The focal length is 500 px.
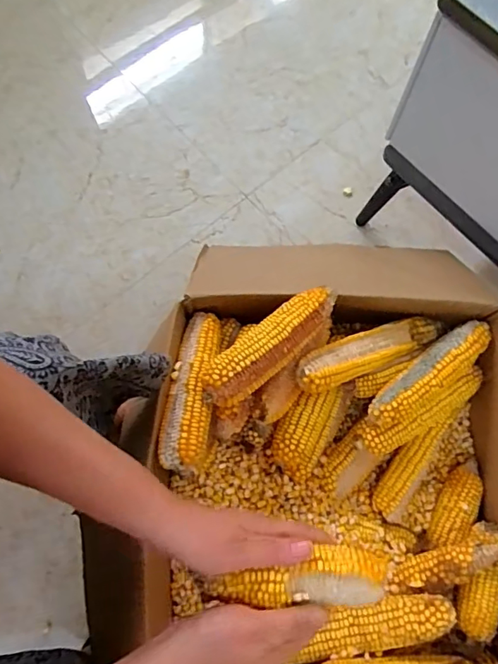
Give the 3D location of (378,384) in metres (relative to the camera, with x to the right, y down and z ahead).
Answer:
(0.164, 0.067, 0.631)

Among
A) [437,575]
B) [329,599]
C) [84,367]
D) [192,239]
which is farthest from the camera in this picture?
[192,239]

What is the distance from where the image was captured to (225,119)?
39.47 inches

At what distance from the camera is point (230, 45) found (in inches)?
43.82

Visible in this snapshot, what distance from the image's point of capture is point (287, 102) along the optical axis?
1.060 metres

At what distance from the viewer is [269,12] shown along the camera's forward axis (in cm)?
113.0

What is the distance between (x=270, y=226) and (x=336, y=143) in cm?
23.2

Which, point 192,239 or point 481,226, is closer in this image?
point 481,226

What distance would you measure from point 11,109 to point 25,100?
0.035 meters

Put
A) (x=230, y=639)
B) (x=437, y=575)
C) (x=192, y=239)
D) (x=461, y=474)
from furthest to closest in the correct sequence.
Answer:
(x=192, y=239) → (x=461, y=474) → (x=437, y=575) → (x=230, y=639)

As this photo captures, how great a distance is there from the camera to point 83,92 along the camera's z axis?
104.1 cm

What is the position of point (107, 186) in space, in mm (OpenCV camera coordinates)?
(-276, -283, 967)

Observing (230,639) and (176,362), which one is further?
(176,362)

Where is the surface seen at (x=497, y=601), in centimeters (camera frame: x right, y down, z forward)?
(29.0, 31.3, 57.9)

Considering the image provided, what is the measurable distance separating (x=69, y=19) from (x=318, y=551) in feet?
3.846

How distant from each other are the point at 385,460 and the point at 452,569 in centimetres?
15.2

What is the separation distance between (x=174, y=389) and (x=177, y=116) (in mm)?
664

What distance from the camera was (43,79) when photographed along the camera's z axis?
1.044 m

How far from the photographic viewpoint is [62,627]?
753 mm

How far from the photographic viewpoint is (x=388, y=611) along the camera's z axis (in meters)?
0.557

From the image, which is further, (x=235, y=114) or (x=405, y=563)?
(x=235, y=114)

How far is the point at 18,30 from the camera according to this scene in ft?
3.443

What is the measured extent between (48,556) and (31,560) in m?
0.027
